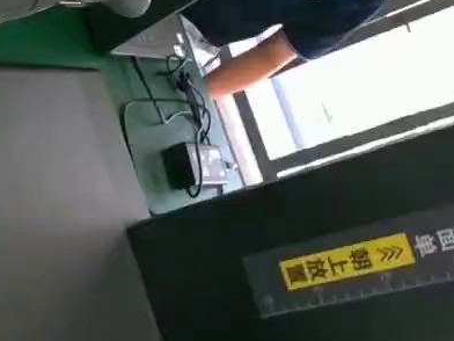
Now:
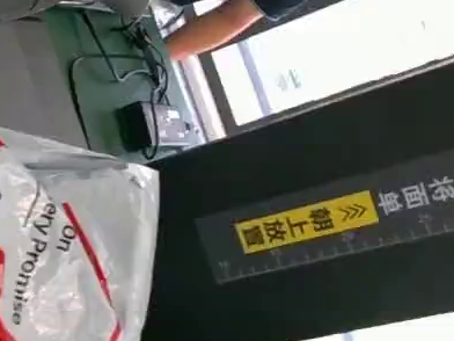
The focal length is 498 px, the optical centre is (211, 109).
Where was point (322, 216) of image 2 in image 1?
[361, 256]
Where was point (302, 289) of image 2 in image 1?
[343, 325]
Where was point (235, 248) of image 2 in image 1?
[279, 285]
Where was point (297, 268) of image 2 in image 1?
[337, 305]
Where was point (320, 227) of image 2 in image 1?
[359, 267]
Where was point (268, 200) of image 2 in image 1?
[309, 240]
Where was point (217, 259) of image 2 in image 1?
[262, 294]
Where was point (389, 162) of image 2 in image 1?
[424, 207]
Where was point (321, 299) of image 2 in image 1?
[361, 336]
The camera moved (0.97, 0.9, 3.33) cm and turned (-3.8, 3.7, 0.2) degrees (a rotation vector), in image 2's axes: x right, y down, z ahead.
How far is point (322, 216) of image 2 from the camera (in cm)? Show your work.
Same point in image 1: (361, 256)
Lens distortion: small
Corrected for the turn = (361, 256) rotated by (3.8, -3.7, -0.2) degrees = (325, 218)
Parallax in x = 325 - 322 = 3 px, too small to triangulate
Depth ≈ 31.6 cm
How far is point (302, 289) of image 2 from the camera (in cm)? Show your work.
Same point in image 1: (343, 325)
Lens distortion: small
Corrected for the turn = (343, 325) rotated by (3.8, -3.7, -0.2) degrees = (307, 284)
Parallax in x = 307 - 302 = 5 px, too small to triangulate
Depth ≈ 32.2 cm
